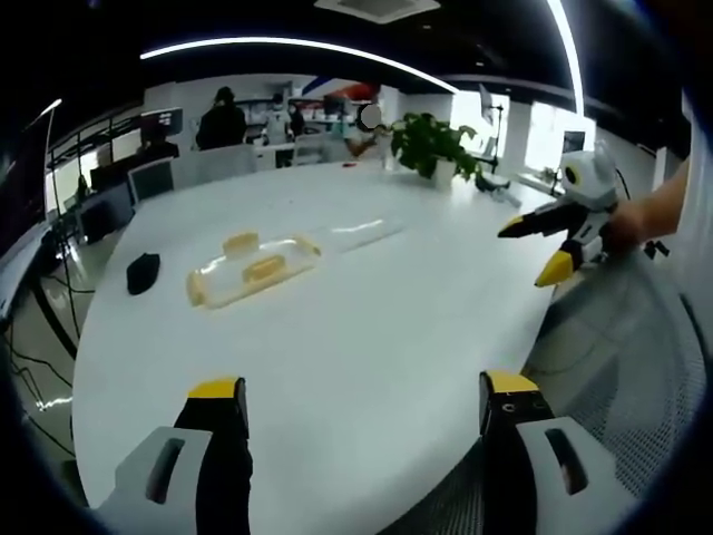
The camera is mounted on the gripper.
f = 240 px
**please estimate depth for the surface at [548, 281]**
About 18.3 centimetres

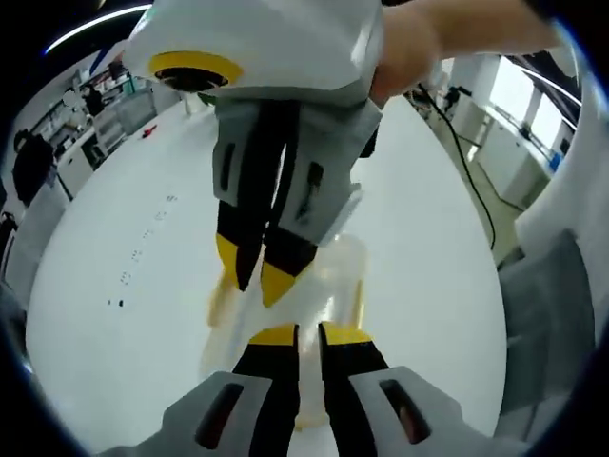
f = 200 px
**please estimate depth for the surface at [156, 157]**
About 39.9 centimetres

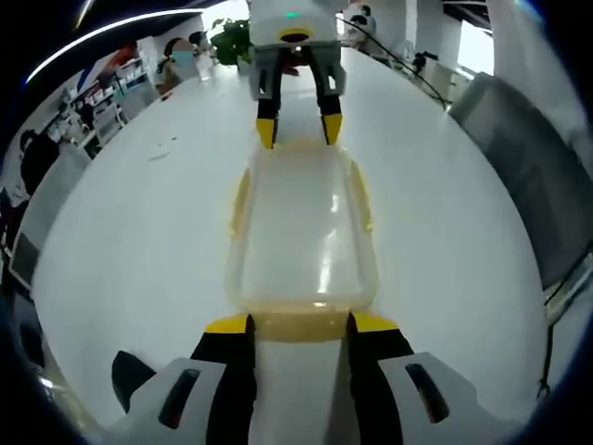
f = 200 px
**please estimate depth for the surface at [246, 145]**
About 24.9 centimetres

